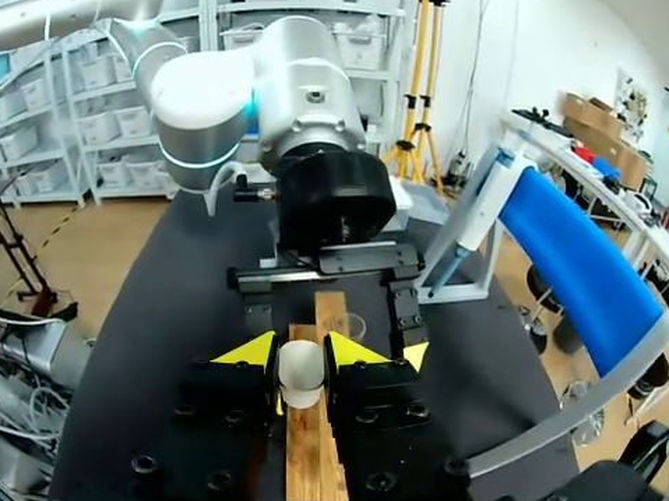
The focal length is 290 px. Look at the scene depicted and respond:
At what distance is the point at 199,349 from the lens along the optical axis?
35.9cm

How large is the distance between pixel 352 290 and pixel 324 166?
1.131 feet

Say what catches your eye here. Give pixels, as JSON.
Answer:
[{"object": "white stopper", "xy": [300, 378]}]

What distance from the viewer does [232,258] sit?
50.6cm

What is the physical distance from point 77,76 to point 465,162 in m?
3.44

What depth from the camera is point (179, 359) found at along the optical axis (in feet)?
1.12

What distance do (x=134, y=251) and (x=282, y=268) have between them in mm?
1773

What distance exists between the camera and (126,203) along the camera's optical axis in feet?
6.29

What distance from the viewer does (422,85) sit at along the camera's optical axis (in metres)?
1.98

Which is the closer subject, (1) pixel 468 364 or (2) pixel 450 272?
(2) pixel 450 272

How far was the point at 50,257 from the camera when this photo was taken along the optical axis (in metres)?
1.36

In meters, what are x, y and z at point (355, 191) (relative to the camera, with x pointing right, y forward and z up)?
(0.011, 0.147, 0.030)

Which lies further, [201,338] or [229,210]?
[229,210]

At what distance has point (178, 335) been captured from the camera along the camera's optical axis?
37.0cm

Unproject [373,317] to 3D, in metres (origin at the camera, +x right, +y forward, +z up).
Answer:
(0.060, 0.436, -0.101)

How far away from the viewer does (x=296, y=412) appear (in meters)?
0.30

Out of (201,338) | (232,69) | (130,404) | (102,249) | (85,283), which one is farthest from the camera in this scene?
(102,249)

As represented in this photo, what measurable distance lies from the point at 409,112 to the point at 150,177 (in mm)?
1814
